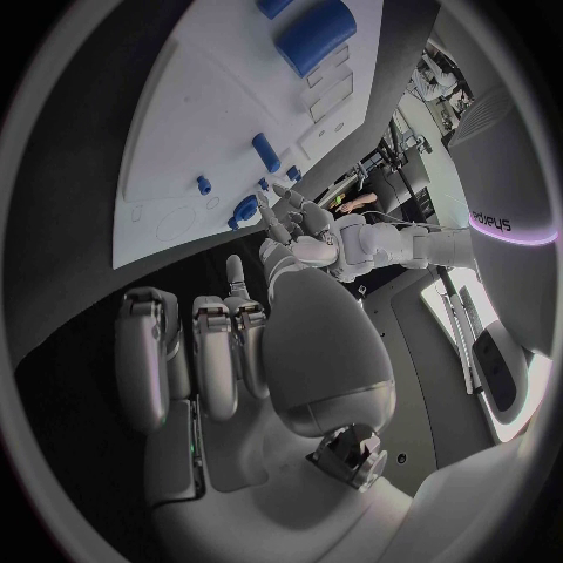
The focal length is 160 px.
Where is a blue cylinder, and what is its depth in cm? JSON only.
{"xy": [260, 143], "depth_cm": 14.5}
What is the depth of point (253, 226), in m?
0.494
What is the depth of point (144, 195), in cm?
9.9
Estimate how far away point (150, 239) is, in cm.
16.7
